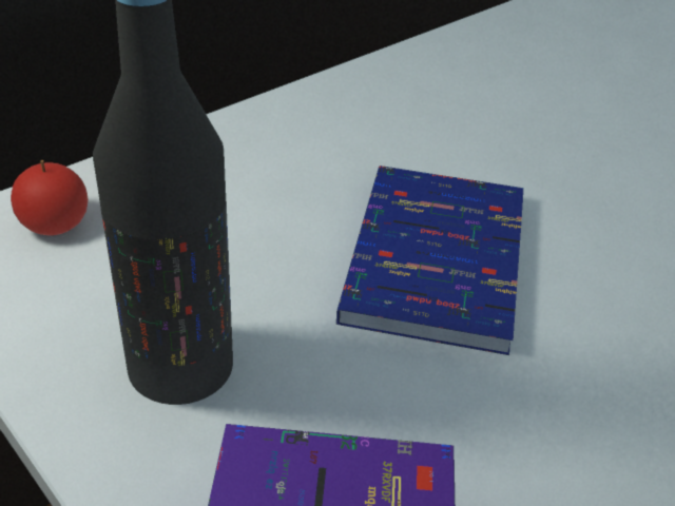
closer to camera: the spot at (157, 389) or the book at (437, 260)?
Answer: Of the spot at (157, 389) and the book at (437, 260), the shallower in depth is the spot at (157, 389).
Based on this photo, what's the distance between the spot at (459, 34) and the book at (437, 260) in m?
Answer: Measured point to point, the spot at (459, 34) and the book at (437, 260) are 0.438 metres apart.
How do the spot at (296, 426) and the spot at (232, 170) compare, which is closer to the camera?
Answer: Between the spot at (232, 170) and the spot at (296, 426), the nearer to the camera turns out to be the spot at (296, 426).
